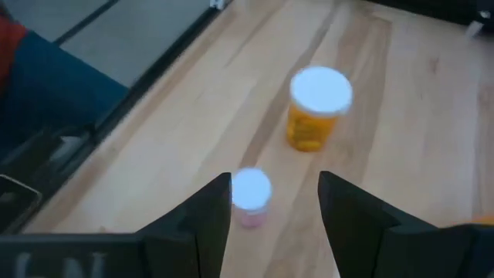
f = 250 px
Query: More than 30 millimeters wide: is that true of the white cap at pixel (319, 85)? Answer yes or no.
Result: yes
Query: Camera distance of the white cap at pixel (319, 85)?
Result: That's 178 millimeters.
